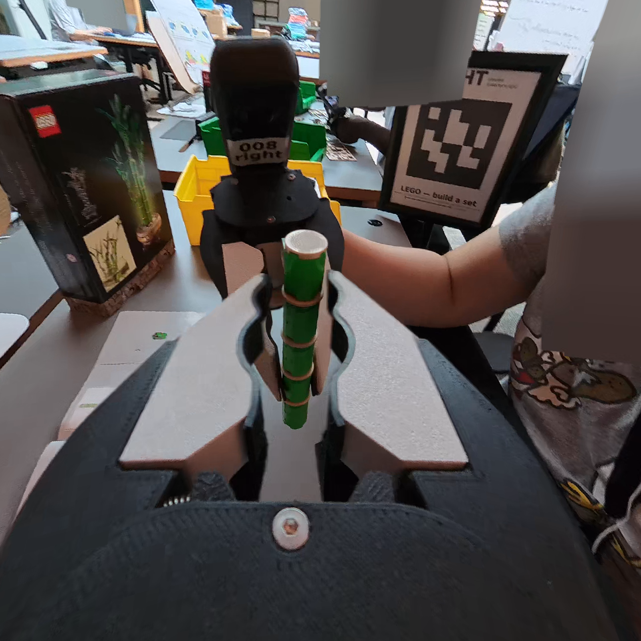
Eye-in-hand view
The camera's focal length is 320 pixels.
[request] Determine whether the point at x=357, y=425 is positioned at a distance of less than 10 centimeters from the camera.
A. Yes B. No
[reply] A
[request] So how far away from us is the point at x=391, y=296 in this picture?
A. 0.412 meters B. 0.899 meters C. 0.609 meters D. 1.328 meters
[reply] A
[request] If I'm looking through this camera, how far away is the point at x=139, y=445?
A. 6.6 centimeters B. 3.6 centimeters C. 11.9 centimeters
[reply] A
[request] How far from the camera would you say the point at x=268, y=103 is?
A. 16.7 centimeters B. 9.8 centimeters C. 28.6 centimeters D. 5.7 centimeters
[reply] A
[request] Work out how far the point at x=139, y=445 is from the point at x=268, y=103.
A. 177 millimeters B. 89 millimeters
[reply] A
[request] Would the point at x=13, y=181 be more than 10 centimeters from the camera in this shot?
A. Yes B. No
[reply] A
